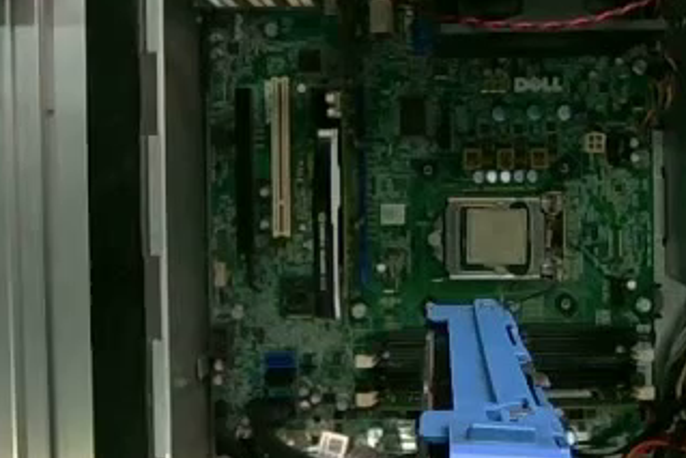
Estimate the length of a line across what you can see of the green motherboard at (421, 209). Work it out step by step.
True size ≈ 24.5 cm
Edge pixels: (212, 203), (659, 217)
Apparent size = √((659 - 212)² + (217 - 203)²) = 447 px
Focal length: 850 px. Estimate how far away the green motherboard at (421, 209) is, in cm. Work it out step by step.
Depth = focal length × true size / apparent size = 850 × 24.5 / 447 = 46.6 cm
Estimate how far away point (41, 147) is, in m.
0.479
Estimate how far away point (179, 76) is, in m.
0.415
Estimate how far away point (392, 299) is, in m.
0.464
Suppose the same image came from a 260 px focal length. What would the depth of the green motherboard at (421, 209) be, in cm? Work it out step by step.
Depth = focal length × true size / apparent size = 260 × 24.5 / 447 = 14.3 cm
